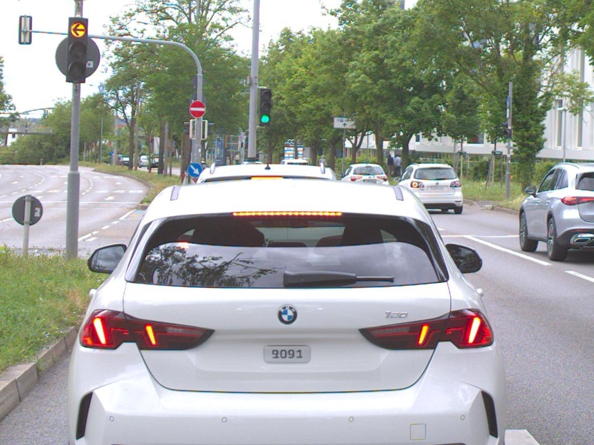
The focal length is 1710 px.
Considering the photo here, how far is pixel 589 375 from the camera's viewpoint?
1300 cm

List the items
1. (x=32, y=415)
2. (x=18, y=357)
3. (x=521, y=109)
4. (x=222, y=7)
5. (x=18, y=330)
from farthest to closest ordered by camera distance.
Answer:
1. (x=222, y=7)
2. (x=521, y=109)
3. (x=18, y=330)
4. (x=18, y=357)
5. (x=32, y=415)

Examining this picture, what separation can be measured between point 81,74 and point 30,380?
11979 millimetres

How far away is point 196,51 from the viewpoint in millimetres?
65347

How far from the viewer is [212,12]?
73.4 m

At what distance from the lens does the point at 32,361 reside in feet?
40.0

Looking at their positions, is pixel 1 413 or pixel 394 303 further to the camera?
pixel 1 413

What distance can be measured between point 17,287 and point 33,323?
119 inches

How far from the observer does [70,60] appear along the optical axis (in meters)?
22.6

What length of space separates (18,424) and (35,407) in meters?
0.75

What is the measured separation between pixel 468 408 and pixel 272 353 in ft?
2.54

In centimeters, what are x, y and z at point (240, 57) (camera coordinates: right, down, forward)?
(-220, -631, 6569)

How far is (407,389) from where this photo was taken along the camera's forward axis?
6562 millimetres

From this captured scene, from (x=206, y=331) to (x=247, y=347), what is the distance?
0.62 feet

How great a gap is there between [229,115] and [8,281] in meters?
47.8

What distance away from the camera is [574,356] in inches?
559

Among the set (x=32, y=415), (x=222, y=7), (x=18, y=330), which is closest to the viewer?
(x=32, y=415)

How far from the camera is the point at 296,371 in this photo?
651 centimetres

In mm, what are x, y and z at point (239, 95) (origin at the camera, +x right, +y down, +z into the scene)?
(-2187, -4849, 65322)

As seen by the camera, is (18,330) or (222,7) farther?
(222,7)

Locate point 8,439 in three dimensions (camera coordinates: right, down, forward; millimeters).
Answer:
(-1631, 1222, 9746)

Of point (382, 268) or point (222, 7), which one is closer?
point (382, 268)

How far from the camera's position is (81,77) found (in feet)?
73.4
